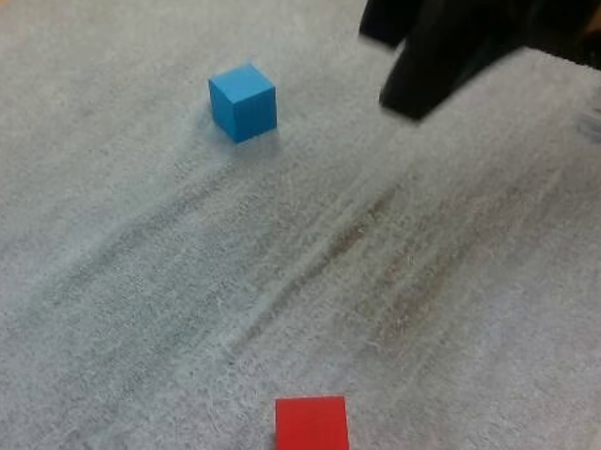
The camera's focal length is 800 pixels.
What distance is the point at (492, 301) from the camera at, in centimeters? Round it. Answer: Looks like 54 centimeters.
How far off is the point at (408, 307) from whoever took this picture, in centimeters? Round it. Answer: About 53 centimeters from the camera.
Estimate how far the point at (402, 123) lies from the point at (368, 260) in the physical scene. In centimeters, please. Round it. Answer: The distance is about 15 centimeters.
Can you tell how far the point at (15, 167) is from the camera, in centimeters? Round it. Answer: The depth is 63 centimeters.
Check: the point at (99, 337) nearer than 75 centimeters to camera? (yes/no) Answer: yes
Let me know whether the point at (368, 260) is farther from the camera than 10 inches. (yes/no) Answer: yes
